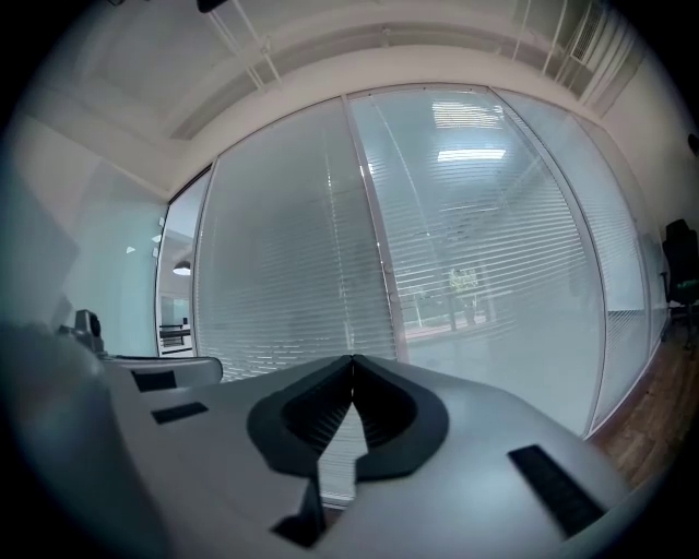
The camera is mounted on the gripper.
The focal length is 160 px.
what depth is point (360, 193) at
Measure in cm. Maybe 66.6 cm.
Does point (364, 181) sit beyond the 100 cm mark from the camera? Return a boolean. False
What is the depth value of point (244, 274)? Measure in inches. Maybe 29.5 in.
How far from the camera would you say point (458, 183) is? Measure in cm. 57.9 cm from the camera.
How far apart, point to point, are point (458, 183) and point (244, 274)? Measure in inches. roughly 42.6 in
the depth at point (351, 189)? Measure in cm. It's about 68.0 cm away.
